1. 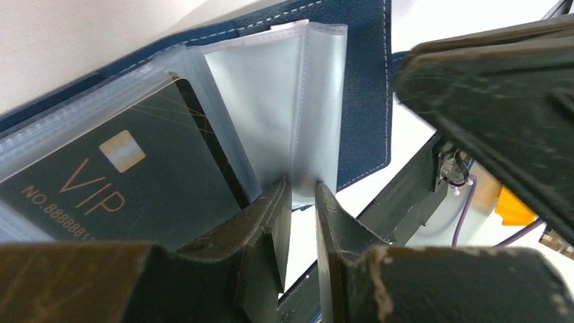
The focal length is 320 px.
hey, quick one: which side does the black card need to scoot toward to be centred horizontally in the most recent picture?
right

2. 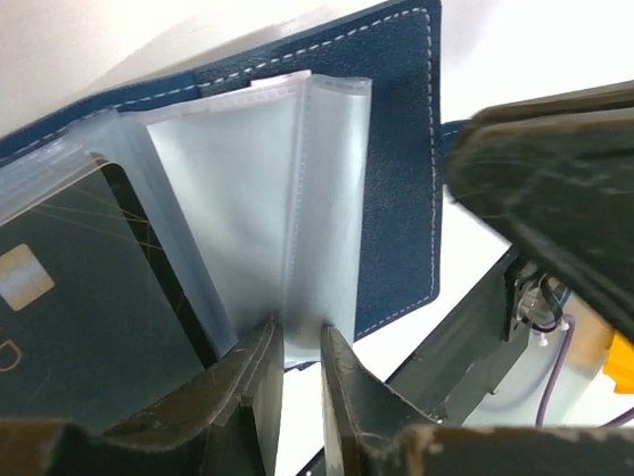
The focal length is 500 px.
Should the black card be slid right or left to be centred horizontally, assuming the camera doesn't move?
right

